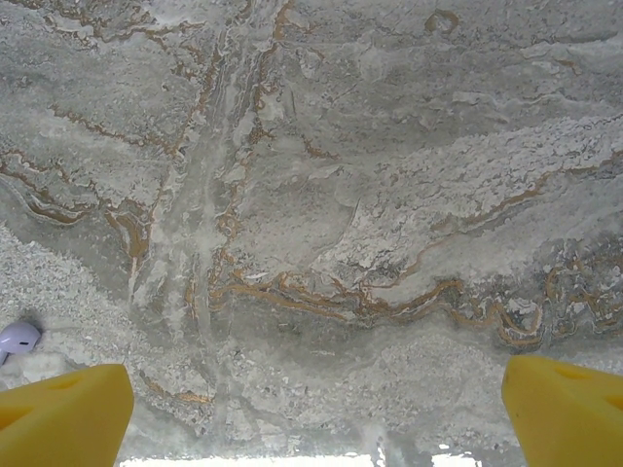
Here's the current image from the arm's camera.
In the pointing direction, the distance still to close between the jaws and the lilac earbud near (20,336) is 7.8 centimetres.
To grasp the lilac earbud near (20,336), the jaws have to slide left.
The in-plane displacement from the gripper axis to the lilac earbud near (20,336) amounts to 14.8 centimetres left and 5.6 centimetres down.
